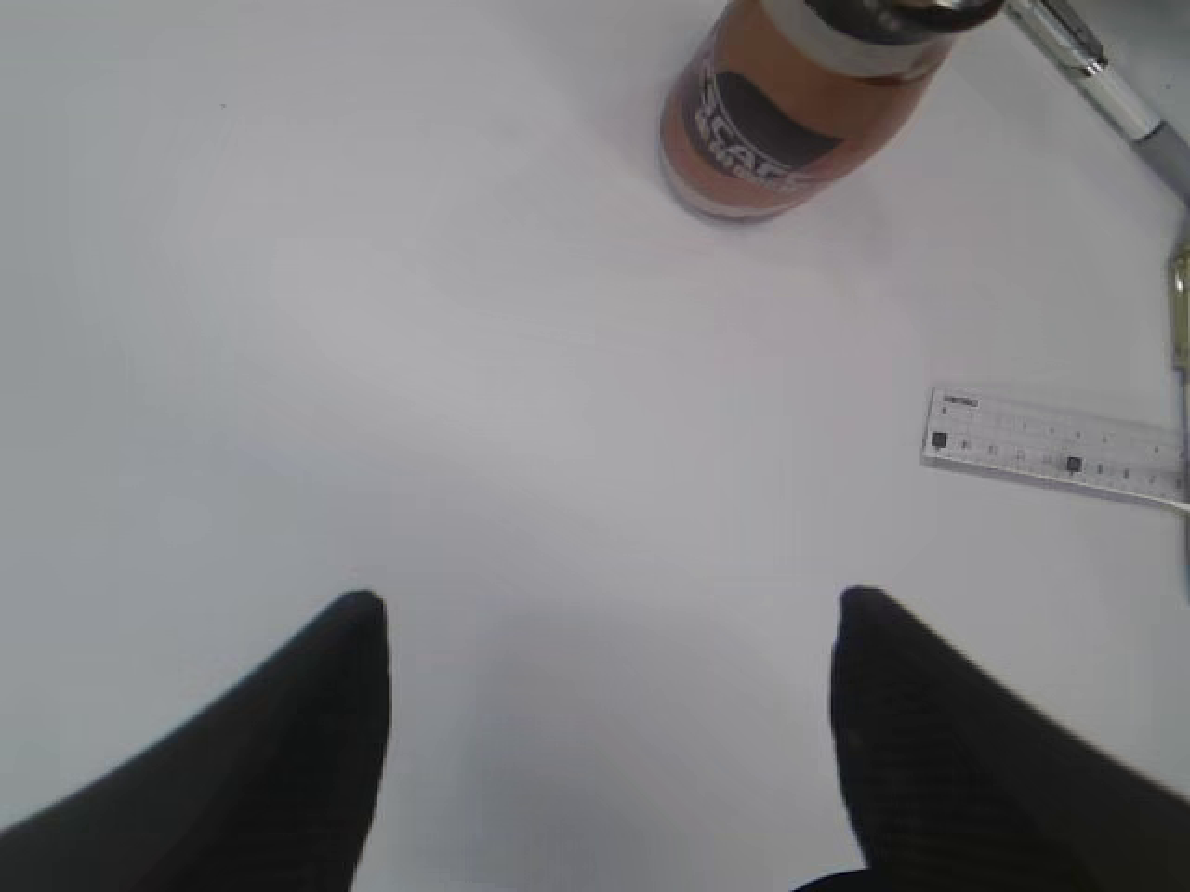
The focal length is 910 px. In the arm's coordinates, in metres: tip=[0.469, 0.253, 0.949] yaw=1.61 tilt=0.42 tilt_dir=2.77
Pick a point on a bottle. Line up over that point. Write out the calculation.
Bottle: at (794, 88)
Spot straight below the gripper: (506, 521)
Error right in the image ≈ 0.059 m
Error up in the image ≈ 0.112 m
Image right, in the arm's axes = (cos(yaw), sin(yaw)) = (cos(1.61), sin(1.61)) = (-0.039, 0.999)
Image up, in the arm's axes = (-sin(yaw), cos(yaw)) = (-0.999, -0.039)
Move = error right * image right + error up * image up = 0.059 * (-0.039, 0.999) + 0.112 * (-0.999, -0.039) = (-0.114, 0.055) m
Target = tip + move = (0.469, 0.253) + (-0.114, 0.055) = (0.355, 0.308) m
Length of the move = sqrt((-0.114)^2 + 0.055^2) = 0.127 m
Lined up before the move (within 0.02 m)? 0.127 >= 0.02, so no
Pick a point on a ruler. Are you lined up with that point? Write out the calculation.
Ruler: at (977, 432)
Spot straight below the gripper: (506, 521)
Error right in the image ≈ 0.168 m
Error up in the image ≈ 0.031 m
Image right, in the arm's axes = (cos(yaw), sin(yaw)) = (cos(1.61), sin(1.61)) = (-0.039, 0.999)
Image up, in the arm's axes = (-sin(yaw), cos(yaw)) = (-0.999, -0.039)
Move = error right * image right + error up * image up = 0.168 * (-0.039, 0.999) + 0.031 * (-0.999, -0.039) = (-0.038, 0.167) m
Target = tip + move = (0.469, 0.253) + (-0.038, 0.167) = (0.431, 0.420) m
Length of the move = sqrt((-0.038)^2 + 0.167^2) = 0.171 m
Lined up (within 0.02 m)? 0.171 >= 0.02, so no
